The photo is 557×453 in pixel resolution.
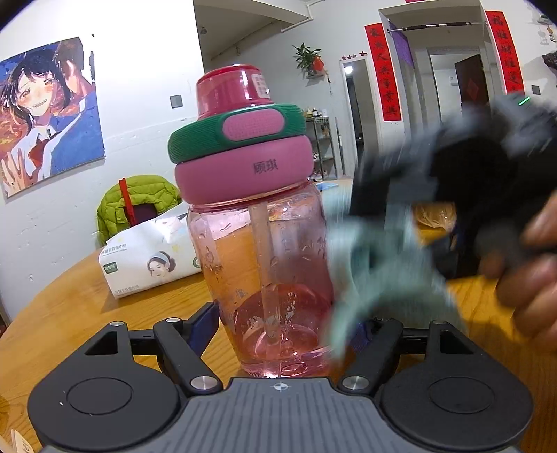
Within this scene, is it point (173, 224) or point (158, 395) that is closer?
point (158, 395)

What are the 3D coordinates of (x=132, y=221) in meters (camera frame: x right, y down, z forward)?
(-0.990, -0.171, 1.517)

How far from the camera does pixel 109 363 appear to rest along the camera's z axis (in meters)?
0.063

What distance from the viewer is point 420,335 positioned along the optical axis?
0.086 metres

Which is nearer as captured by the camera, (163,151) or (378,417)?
(378,417)

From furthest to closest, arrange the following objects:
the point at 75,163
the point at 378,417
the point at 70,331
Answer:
the point at 75,163 > the point at 70,331 > the point at 378,417

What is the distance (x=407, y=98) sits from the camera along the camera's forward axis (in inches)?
112.00

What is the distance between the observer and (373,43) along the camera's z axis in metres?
2.364

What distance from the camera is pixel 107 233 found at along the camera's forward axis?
1.481 m

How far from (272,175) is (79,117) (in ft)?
6.673

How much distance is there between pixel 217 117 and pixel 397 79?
340.2 centimetres

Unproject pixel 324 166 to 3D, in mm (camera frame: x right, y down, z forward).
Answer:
(649, -1195, 3694)

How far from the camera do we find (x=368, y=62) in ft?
8.508

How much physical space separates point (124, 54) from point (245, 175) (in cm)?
230.0

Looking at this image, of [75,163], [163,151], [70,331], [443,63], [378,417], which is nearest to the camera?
[378,417]

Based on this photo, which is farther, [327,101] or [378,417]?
[327,101]

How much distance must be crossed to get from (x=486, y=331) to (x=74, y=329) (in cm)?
53.3

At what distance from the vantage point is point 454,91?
2708 mm

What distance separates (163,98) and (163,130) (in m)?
0.292

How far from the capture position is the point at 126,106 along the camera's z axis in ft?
4.929

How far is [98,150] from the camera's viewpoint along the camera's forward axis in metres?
1.428

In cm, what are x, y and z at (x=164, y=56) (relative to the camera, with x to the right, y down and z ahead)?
(-99.5, -162.6, 160.2)

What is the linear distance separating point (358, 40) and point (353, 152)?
1.645m
